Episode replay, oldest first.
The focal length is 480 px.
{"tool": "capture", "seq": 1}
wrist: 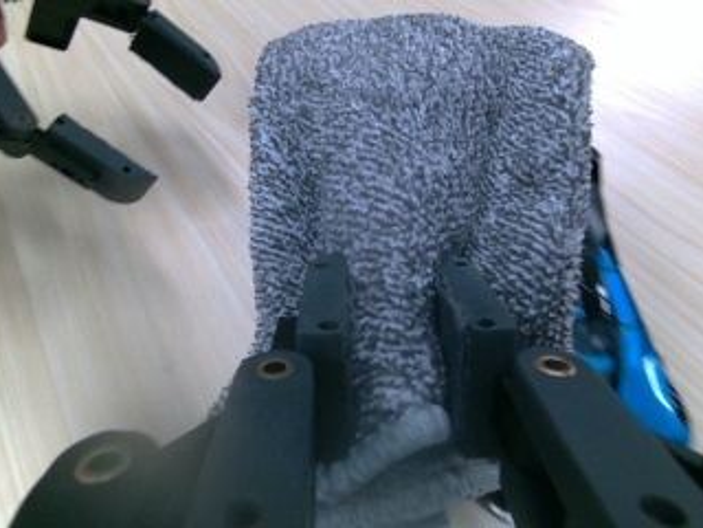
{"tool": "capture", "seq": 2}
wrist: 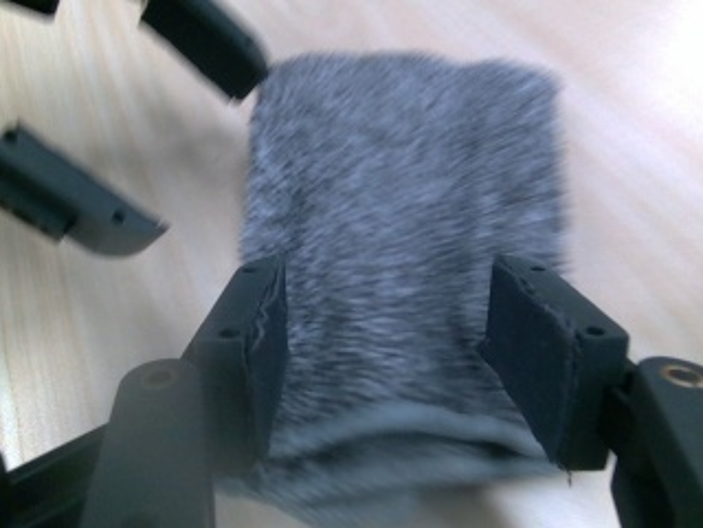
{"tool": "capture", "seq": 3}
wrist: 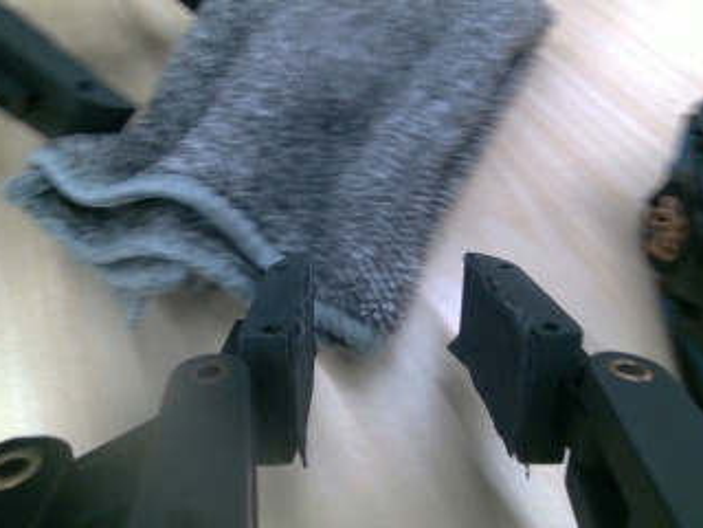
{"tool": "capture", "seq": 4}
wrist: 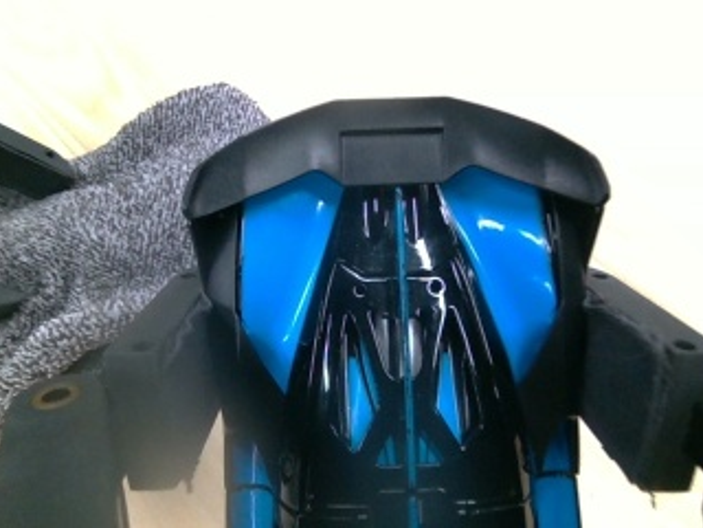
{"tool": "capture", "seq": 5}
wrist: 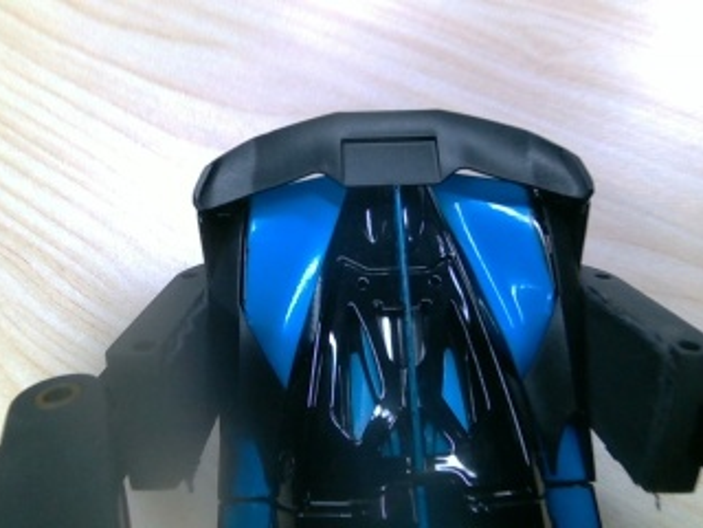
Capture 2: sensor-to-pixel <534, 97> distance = 0.17 m
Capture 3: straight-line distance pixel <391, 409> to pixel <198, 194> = 0.07 m
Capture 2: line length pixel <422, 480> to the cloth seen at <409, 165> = 0.10 m
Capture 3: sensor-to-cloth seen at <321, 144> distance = 0.11 m
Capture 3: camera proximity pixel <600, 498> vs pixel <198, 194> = Pixel <600, 498>
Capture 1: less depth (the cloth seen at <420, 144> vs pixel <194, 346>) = The cloth seen at <420, 144>
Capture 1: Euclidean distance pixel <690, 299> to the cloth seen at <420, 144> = 0.17 m
